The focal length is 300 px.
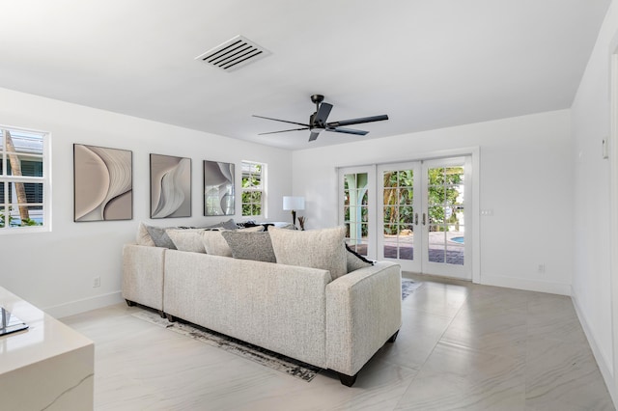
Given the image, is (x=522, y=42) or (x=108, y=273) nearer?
(x=522, y=42)

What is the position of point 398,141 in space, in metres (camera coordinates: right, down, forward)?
(1.56, -1.12, 5.27)

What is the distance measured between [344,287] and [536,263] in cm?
359

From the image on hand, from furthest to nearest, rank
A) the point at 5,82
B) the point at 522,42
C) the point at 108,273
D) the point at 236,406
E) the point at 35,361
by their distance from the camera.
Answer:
the point at 108,273 > the point at 5,82 > the point at 522,42 > the point at 236,406 > the point at 35,361

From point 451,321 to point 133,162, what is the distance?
166 inches

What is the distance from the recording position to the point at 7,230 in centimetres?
305

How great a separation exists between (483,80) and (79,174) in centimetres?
444

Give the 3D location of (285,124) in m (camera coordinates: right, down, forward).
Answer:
(-0.35, -1.19, 4.47)

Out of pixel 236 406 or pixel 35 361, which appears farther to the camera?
pixel 236 406

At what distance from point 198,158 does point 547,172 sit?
500 cm

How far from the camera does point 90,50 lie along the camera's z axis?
7.59ft

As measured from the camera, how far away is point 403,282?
4.61 m

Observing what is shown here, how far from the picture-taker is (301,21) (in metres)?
1.95

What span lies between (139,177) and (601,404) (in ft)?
15.9

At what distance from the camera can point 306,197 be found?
6539 millimetres

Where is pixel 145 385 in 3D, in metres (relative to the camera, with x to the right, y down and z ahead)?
(-1.09, 1.20, 2.01)

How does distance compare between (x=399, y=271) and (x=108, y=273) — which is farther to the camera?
(x=108, y=273)

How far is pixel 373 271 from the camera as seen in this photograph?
2293 mm

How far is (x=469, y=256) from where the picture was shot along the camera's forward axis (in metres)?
4.68

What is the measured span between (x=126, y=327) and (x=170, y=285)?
56cm

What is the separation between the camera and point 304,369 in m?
2.18

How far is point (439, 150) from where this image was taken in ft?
15.9

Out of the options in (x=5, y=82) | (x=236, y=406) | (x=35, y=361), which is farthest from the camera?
(x=5, y=82)
